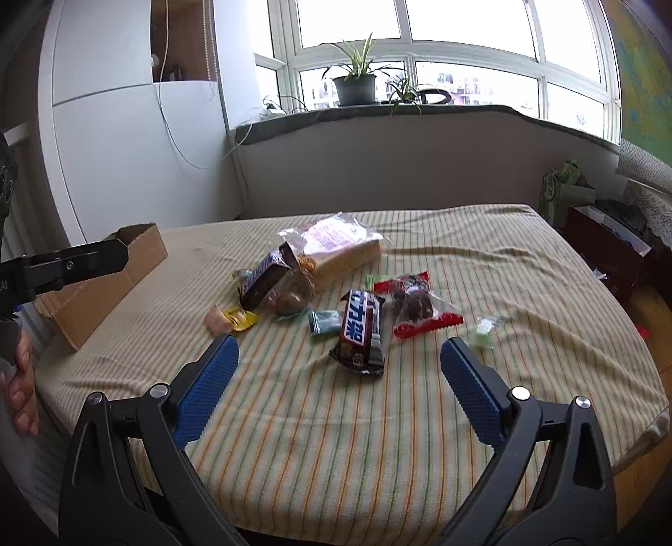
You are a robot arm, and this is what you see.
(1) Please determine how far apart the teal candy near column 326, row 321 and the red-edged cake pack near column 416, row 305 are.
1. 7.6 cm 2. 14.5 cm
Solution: 1. 7.6 cm
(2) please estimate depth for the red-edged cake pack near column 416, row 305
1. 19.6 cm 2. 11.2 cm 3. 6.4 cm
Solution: 1. 19.6 cm
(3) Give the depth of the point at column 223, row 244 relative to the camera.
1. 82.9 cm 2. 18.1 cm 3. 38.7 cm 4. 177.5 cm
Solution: 3. 38.7 cm
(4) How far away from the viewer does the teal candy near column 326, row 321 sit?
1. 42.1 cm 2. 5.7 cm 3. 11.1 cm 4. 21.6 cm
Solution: 4. 21.6 cm
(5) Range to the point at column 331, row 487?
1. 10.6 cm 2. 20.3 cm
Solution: 1. 10.6 cm
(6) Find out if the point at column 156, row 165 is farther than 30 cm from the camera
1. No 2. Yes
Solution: 2. Yes
